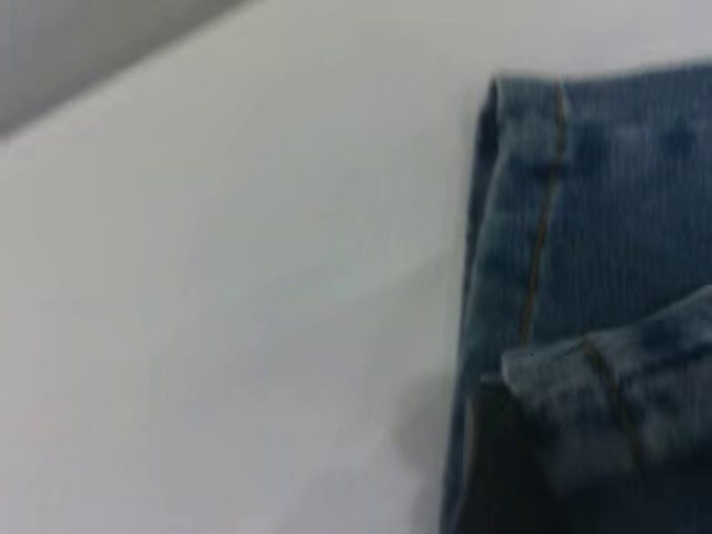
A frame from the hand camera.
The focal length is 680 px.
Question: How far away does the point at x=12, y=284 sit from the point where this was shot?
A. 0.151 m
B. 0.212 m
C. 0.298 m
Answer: B

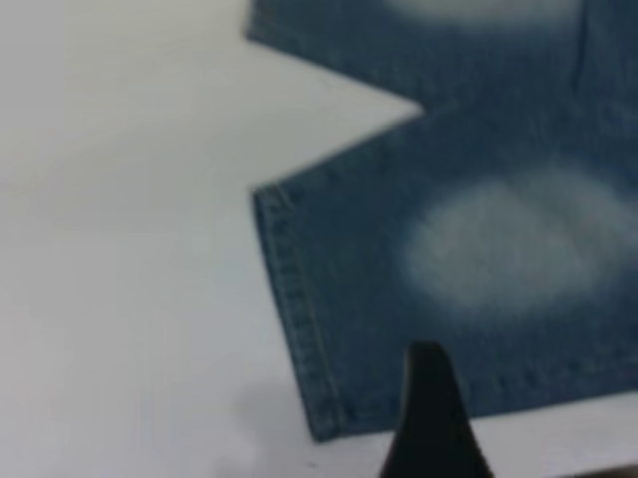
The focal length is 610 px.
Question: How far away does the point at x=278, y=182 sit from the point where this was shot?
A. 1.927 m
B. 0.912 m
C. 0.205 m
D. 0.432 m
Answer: D

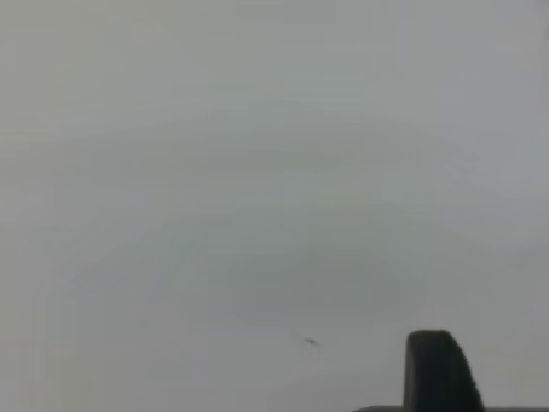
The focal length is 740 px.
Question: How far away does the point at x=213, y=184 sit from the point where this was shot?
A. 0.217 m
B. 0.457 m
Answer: B

